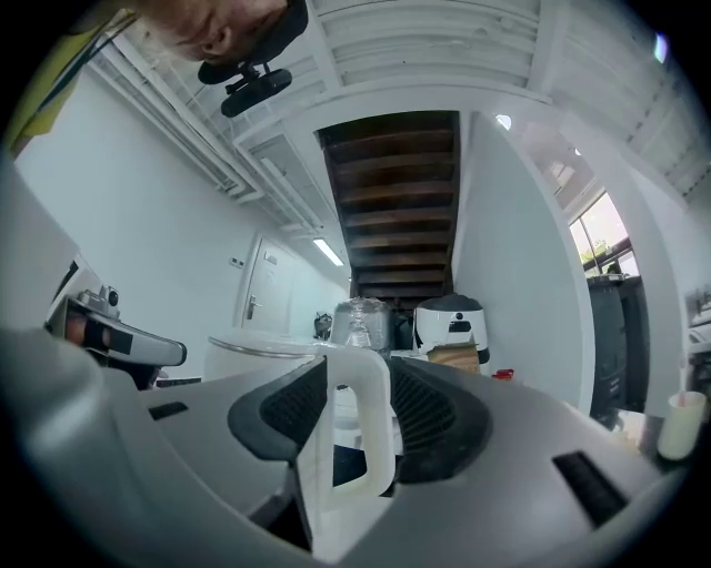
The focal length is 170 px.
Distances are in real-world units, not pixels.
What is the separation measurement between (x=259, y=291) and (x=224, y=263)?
2.205ft

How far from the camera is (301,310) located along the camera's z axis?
3.323 metres

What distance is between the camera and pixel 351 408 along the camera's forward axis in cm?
77.3

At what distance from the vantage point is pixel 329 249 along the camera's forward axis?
323.1 centimetres

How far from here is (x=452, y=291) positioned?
2.224m

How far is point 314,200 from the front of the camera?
2324mm

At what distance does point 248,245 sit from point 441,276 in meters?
2.717

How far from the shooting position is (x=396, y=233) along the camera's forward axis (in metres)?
1.913

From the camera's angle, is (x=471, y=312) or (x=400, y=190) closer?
(x=471, y=312)

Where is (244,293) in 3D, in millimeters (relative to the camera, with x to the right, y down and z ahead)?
(-1559, 166, 2080)

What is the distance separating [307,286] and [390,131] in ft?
10.138

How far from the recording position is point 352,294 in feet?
8.296

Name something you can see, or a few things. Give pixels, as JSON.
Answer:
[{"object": "handle", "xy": [361, 444]}]

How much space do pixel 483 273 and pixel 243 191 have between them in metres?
2.849

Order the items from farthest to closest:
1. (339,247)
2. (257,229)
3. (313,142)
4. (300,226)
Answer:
1. (339,247)
2. (300,226)
3. (257,229)
4. (313,142)

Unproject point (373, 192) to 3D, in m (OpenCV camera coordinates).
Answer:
(0.172, -0.927, 1.620)

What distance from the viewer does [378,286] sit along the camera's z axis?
2.458 m

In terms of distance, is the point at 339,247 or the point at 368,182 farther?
the point at 339,247
